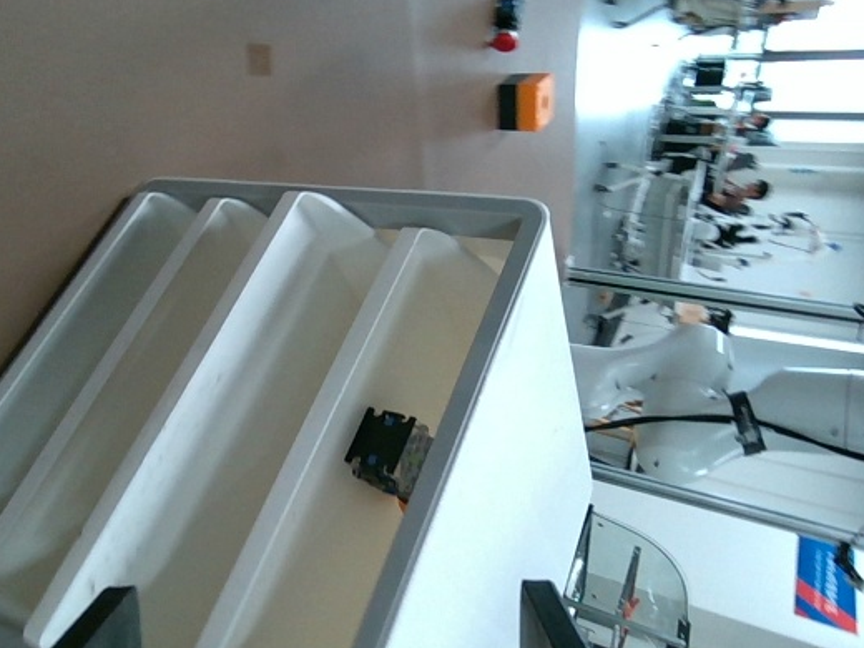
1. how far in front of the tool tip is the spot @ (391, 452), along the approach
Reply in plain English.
Moving straight along its axis, the tool tip reaches the level of the spot @ (391, 452) after 15cm.
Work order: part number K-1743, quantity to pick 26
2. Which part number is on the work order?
The part number on the work order is K-1743.
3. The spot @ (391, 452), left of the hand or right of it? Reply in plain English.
The side of the gripper that the spot @ (391, 452) is on is the right.
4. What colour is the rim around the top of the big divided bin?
Grey
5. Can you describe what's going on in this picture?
A large bin with slanted dividers sits on a brownish surface, with a small black part resting in one of its compartments. Behind it is a bright lab-like space with a white robot arm, metal framing and some people in the distance. The whole view is turned on its side.
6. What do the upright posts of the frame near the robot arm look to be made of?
They look like they're made of metal.
